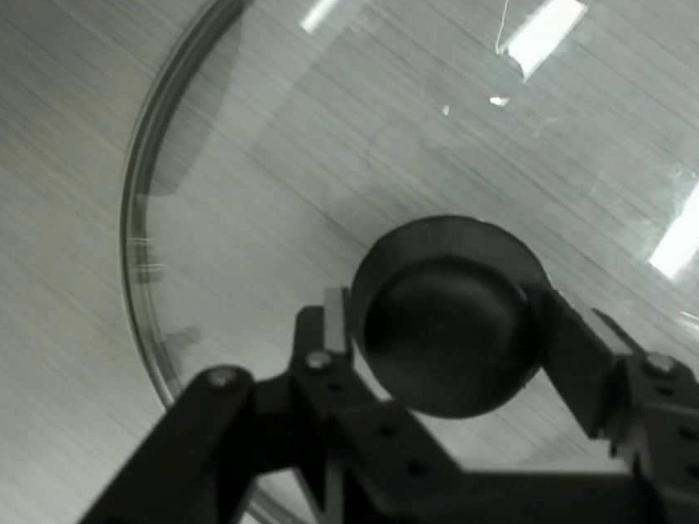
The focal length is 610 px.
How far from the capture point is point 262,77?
0.22 metres

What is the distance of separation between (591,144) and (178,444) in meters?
0.17

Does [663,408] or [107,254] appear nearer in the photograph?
[663,408]

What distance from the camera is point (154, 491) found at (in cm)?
8.8

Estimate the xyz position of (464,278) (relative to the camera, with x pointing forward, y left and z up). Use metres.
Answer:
(0.161, -0.030, -0.004)

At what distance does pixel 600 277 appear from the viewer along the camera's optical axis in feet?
0.71

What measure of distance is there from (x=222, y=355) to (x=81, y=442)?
0.09 m

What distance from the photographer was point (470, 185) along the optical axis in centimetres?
21.8

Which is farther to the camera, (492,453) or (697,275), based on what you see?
(492,453)

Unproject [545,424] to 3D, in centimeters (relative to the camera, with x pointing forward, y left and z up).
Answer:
(23.7, -7.6, -6.3)

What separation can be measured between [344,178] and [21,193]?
0.14 metres

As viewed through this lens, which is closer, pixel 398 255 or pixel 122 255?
pixel 398 255

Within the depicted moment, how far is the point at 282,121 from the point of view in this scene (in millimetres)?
227

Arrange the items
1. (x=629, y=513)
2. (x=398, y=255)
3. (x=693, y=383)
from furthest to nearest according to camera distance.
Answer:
(x=398, y=255) → (x=693, y=383) → (x=629, y=513)

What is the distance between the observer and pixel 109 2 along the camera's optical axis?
0.741 feet

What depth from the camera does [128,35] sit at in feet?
0.75

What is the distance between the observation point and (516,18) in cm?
20.3

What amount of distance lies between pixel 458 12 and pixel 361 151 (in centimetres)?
5.7

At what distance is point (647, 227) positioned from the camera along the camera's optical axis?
0.21 meters

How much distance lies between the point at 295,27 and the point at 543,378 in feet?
0.52

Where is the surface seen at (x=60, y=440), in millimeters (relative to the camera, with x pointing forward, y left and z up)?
(278, 134, -82)

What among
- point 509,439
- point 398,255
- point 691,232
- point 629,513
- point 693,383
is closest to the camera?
point 629,513

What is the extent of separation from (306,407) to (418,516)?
39 millimetres
